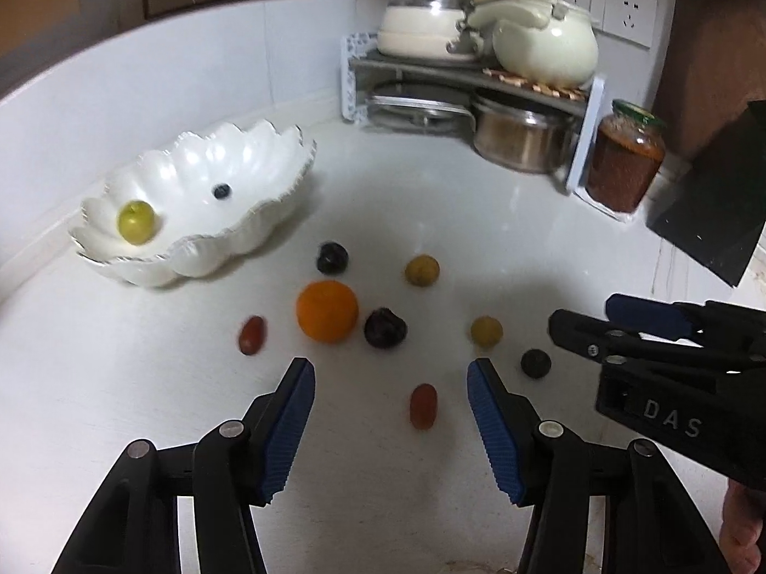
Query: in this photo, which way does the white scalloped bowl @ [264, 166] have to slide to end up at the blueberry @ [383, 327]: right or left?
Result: right
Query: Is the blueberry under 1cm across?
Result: no
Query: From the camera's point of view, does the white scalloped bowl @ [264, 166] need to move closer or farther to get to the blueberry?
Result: closer
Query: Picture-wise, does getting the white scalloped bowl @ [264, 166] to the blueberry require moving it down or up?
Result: down
